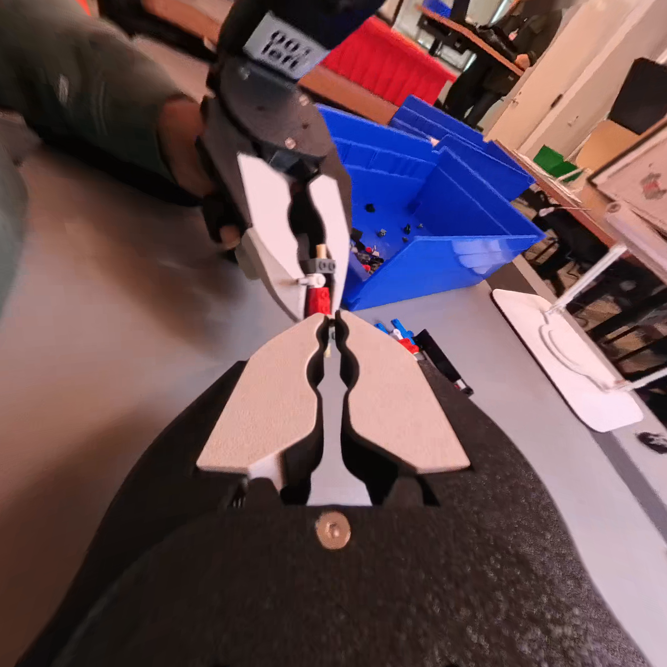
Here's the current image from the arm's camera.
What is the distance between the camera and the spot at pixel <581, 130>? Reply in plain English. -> Looking through the camera, the spot at pixel <581, 130> is about 397.8 cm away.
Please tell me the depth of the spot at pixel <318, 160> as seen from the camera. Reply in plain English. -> From the lens, the spot at pixel <318, 160> is about 18.2 cm away.
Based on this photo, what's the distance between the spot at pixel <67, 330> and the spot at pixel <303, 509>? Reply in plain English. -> Measured in 3D, the distance from the spot at pixel <67, 330> to the spot at pixel <303, 509> is 19.9 cm.
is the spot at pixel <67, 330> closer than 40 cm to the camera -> yes
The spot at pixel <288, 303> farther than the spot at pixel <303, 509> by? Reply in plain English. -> The depth gap between the spot at pixel <303, 509> and the farther spot at pixel <288, 303> is 10.4 cm.
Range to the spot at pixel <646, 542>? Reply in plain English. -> The spot at pixel <646, 542> has a depth from the camera of 25.6 cm.
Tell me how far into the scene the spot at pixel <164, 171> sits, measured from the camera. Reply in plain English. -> The spot at pixel <164, 171> has a depth from the camera of 22.2 cm.
